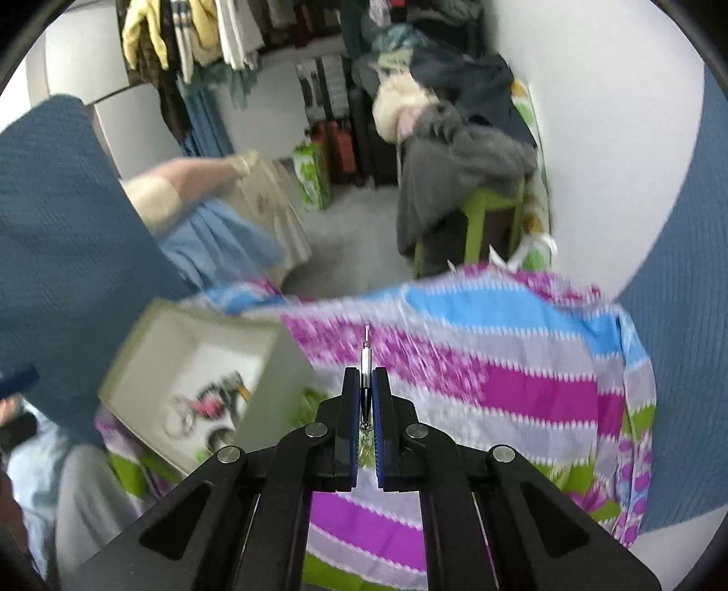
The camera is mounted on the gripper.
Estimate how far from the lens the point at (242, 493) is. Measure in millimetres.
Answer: The camera is 60 mm from the point at (242, 493).
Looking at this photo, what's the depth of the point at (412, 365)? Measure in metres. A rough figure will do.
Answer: Roughly 0.34 m.
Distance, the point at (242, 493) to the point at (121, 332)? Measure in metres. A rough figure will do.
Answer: Best guess: 0.43 m.
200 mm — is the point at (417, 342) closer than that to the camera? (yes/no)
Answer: no
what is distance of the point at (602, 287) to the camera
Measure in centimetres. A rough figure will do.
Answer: 43 cm from the camera.
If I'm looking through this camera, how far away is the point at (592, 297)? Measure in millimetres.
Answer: The point at (592, 297) sits about 307 mm away.
